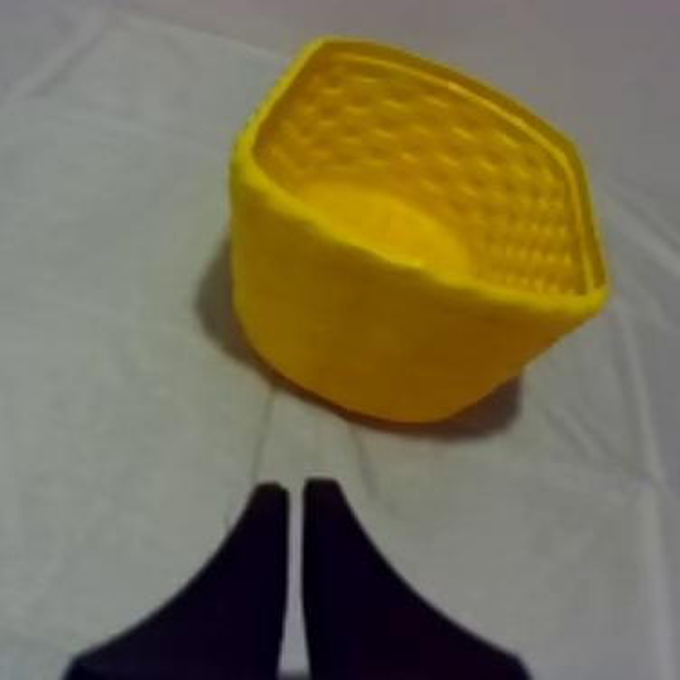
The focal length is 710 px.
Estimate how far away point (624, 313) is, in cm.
48.2
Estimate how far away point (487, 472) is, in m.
0.346
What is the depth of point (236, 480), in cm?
30.2
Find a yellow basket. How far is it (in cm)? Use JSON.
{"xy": [384, 335], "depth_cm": 29.1}
